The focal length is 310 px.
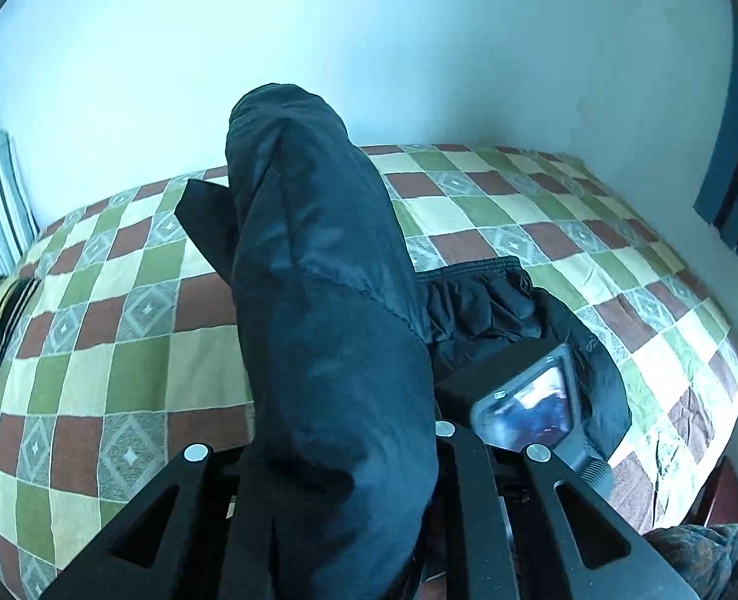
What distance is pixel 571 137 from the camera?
0.844 meters

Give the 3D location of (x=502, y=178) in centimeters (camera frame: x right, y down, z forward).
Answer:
(33.7, -30.6, 68.8)

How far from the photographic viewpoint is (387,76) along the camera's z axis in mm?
658

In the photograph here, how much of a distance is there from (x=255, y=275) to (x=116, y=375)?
34.1cm

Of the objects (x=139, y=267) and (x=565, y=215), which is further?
(x=565, y=215)

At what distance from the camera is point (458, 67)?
67.8 centimetres

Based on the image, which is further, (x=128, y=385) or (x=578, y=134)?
(x=578, y=134)

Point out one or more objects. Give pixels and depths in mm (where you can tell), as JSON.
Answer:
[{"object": "checkered quilt", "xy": [117, 320], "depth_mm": 323}, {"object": "sleeve", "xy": [319, 270]}]

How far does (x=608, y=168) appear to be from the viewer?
0.733 metres

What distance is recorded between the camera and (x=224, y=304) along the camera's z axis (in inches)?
14.25

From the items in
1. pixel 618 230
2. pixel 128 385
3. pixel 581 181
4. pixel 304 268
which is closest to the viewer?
pixel 304 268

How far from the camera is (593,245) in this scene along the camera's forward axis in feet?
1.732

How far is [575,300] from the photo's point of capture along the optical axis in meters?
0.411

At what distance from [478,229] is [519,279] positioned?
179mm

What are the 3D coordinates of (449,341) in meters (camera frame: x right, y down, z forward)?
(0.082, 0.042, 0.307)

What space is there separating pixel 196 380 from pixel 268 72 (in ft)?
2.254

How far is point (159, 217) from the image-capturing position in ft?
1.578

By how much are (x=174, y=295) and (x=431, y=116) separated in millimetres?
799
